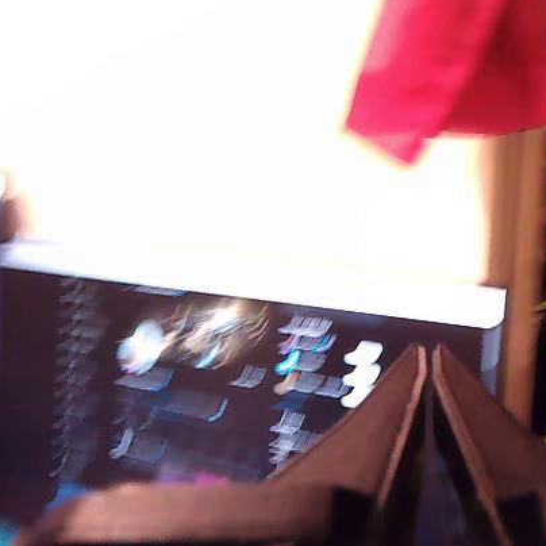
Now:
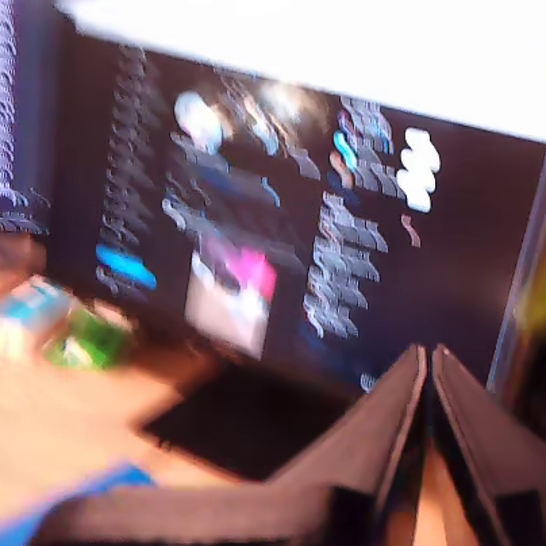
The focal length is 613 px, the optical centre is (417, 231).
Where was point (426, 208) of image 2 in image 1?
hidden
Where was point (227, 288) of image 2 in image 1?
hidden
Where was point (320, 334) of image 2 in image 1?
out of view
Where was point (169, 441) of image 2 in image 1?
out of view
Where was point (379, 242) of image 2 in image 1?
hidden
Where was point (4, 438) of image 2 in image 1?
out of view
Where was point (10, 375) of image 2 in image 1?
out of view
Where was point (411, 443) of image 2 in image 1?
on the gripper
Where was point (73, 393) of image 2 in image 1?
out of view
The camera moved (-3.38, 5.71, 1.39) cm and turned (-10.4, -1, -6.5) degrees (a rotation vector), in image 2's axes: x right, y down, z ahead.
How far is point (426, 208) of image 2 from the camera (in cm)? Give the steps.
In image 1: hidden, so can't triangulate
Depth by eye: about 52.3 cm
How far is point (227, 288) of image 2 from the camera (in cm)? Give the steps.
In image 1: hidden, so can't triangulate
Depth by eye: about 61.4 cm
